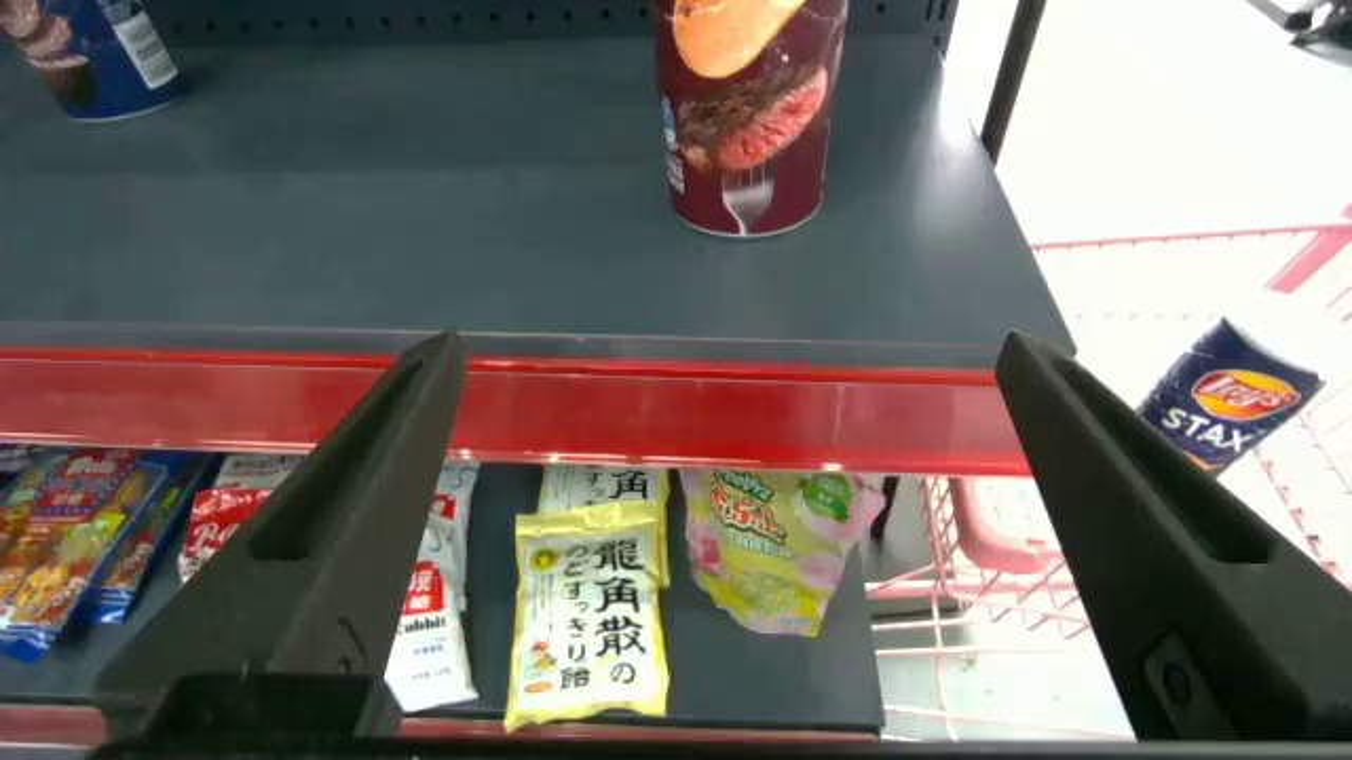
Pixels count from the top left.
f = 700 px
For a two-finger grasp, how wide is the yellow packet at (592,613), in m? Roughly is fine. 0.12 m wide.
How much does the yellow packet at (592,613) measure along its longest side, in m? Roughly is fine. I'd put the yellow packet at (592,613) at 0.18 m.
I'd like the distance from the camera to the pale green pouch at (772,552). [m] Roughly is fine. Looks like 0.51 m.
